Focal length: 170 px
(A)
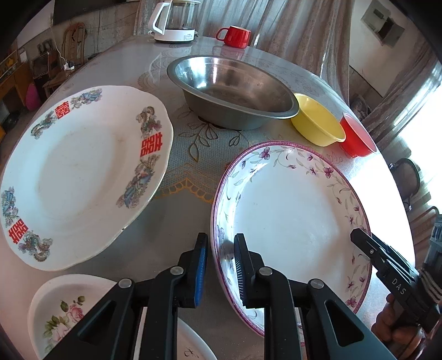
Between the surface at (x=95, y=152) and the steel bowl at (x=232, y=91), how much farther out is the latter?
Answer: about 0.094 meters
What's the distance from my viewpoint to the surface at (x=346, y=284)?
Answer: about 0.130 meters
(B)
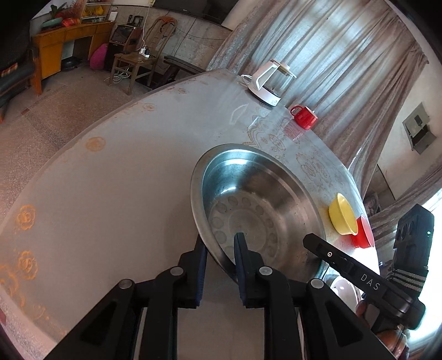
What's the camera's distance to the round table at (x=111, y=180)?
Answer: about 0.149 meters
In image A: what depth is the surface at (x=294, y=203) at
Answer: about 0.164 meters
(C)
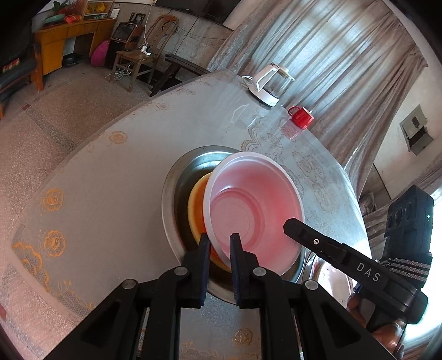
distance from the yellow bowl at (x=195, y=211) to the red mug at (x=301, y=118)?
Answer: about 0.743 meters
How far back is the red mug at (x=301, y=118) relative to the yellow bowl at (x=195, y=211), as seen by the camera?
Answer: about 0.516 meters
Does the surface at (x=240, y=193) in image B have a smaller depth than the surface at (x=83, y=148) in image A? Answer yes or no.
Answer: no
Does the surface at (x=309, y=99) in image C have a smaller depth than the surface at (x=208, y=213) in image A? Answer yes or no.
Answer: no
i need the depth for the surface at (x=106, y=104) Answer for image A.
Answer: about 0.139 meters
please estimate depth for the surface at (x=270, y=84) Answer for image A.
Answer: about 0.212 meters
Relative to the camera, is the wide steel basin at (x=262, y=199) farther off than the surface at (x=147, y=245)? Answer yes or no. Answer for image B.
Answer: yes
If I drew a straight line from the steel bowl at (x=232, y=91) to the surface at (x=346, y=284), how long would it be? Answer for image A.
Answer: about 0.299 meters
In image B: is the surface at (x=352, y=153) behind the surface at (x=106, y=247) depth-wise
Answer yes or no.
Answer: yes
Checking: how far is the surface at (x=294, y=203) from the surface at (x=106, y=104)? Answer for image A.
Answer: about 0.232 meters
